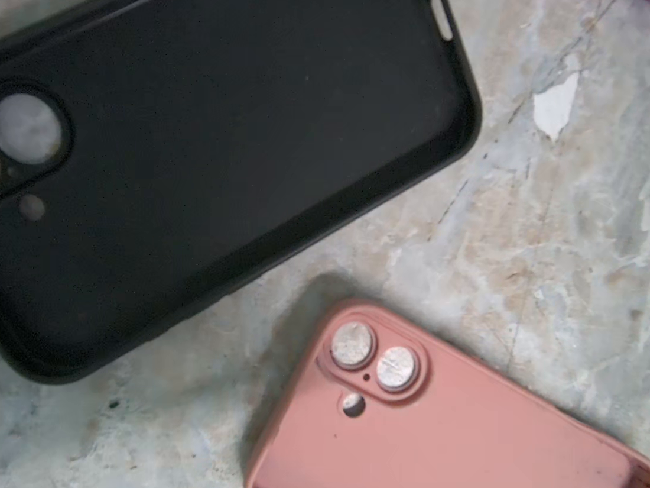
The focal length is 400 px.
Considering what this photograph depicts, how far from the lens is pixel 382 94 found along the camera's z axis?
0.125 meters

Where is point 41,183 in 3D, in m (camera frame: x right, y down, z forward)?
(-0.075, -0.015, 0.106)

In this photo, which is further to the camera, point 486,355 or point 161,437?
point 486,355

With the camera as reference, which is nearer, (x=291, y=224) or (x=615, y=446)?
(x=291, y=224)

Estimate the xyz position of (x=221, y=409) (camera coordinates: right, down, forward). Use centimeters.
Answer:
(-3.3, 4.9, 12.0)

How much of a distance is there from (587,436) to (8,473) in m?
0.201

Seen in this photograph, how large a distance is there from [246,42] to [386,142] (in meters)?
0.047

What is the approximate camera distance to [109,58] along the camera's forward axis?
0.109m

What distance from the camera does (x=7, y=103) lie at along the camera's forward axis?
10.6cm

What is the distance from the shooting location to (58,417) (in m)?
0.110

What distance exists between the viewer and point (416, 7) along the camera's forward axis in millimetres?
126

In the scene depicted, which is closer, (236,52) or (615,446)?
(236,52)

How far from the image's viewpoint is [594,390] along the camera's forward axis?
0.150m

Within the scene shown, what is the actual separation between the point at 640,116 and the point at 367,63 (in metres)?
0.102

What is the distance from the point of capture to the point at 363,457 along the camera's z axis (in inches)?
5.15

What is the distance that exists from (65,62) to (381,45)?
0.085 m

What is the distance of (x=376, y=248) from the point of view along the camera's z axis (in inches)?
5.10
